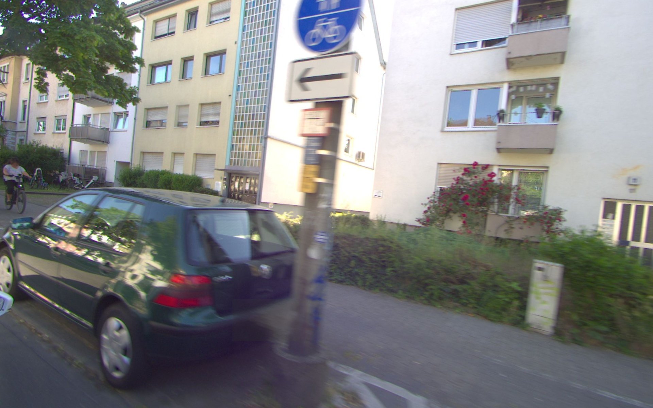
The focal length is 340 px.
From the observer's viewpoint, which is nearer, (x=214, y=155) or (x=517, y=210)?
(x=517, y=210)

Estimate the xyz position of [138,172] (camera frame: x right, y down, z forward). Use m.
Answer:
(-11.86, -2.44, 21.03)

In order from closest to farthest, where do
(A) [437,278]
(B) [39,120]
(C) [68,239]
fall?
(C) [68,239]
(A) [437,278]
(B) [39,120]

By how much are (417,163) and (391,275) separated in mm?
8117

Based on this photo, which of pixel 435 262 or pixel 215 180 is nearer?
pixel 435 262

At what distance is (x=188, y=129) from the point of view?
1956cm

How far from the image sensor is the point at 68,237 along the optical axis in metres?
3.17

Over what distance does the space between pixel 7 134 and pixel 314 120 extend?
1609 inches

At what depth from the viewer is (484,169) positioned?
11691 mm

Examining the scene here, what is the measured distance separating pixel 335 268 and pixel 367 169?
66.7 ft

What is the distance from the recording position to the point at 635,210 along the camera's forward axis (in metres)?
9.86

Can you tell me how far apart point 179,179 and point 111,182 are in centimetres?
987

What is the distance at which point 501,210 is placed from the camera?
1212 cm

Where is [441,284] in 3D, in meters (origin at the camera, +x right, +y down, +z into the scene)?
(1.89, 1.14, 5.56)

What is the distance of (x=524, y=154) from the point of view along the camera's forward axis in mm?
11244

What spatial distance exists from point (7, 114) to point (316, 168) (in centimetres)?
4574

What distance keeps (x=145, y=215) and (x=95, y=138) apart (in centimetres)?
2632

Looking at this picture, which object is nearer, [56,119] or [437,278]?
[437,278]

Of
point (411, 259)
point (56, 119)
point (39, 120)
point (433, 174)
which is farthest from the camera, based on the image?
point (39, 120)

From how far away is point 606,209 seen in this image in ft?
33.6

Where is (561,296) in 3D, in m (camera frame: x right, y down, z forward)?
(3.58, 1.23, 5.15)

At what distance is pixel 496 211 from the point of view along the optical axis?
10454 millimetres

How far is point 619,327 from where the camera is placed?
14.5 feet
